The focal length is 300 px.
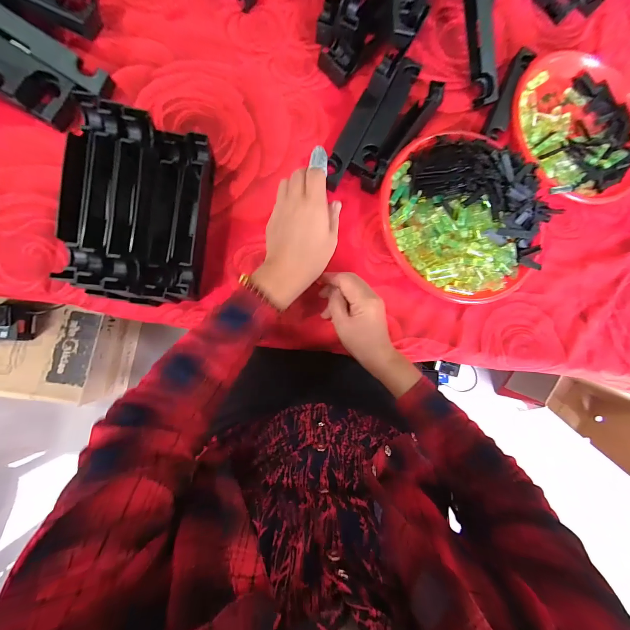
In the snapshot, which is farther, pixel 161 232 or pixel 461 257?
pixel 461 257

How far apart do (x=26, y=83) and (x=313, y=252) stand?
40.3 cm

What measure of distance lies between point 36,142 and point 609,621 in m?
0.739

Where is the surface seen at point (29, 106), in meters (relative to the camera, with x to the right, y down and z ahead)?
(-0.348, -0.254, 0.380)

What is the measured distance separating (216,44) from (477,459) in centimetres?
66.3

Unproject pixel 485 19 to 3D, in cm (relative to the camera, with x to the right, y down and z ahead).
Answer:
(25.3, -43.6, 44.1)

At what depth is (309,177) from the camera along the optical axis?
1.105 feet

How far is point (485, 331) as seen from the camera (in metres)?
0.450

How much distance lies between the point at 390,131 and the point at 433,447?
0.436 m

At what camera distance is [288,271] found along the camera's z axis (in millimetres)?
324

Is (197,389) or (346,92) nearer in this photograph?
(197,389)

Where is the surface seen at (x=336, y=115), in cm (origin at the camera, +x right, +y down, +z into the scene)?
(3.4, -29.8, 45.2)

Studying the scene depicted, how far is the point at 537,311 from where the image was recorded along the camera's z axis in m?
0.471

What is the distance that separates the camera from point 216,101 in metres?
0.437

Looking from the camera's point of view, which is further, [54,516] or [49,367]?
[49,367]

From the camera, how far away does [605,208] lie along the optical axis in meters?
0.498

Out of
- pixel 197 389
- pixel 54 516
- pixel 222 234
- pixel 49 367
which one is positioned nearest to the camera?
pixel 54 516

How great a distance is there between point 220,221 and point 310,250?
6.25 inches

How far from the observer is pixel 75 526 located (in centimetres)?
18.9

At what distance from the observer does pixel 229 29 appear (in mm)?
453

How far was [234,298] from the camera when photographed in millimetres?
317

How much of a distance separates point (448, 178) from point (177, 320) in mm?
423

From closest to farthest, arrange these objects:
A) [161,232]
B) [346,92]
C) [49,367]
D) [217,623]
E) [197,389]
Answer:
[217,623] < [197,389] < [161,232] < [346,92] < [49,367]
